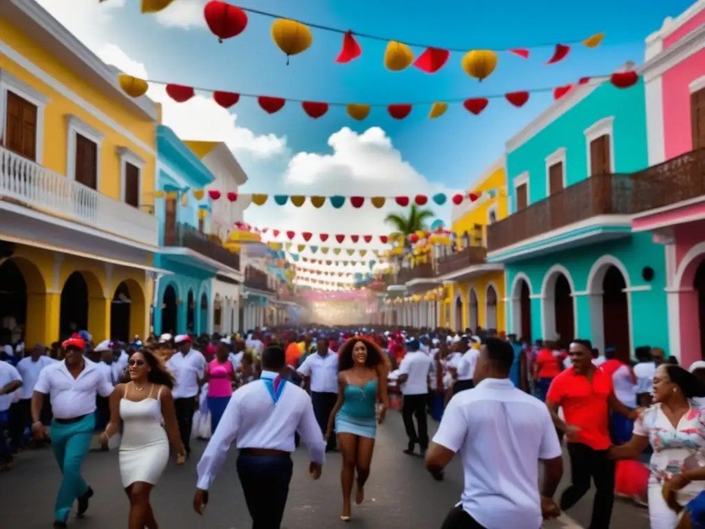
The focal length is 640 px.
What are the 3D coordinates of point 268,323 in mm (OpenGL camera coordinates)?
(-7989, -5576, -61031)

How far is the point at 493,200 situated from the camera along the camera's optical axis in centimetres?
2438

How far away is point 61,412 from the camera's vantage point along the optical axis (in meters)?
5.66

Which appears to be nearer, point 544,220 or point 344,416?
point 344,416

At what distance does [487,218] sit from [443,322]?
9.97m

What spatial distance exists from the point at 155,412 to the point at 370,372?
91.2 inches

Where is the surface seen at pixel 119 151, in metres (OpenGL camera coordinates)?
(-6.33, 3.06, -17.50)

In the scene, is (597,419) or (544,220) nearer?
(597,419)

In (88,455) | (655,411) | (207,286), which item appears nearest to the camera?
(655,411)

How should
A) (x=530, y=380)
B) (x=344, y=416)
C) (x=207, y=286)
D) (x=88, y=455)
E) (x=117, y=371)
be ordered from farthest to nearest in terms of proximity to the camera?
(x=207, y=286)
(x=530, y=380)
(x=117, y=371)
(x=88, y=455)
(x=344, y=416)

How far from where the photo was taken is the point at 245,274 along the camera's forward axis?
41.0m

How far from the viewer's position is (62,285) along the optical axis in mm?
14492

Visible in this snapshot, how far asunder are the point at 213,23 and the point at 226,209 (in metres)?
27.8

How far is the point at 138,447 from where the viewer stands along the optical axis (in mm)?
4602

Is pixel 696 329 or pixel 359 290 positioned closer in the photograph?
pixel 696 329

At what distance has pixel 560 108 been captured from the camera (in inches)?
696

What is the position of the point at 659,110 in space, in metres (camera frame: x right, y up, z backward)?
(6.36, 3.19, -13.36)

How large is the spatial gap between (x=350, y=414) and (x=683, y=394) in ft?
9.39

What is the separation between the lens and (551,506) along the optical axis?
14.1ft

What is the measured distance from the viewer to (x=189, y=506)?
6.12m

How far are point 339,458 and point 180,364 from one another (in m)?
2.55

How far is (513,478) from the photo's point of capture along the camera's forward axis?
2.96 m

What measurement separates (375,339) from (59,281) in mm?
9688
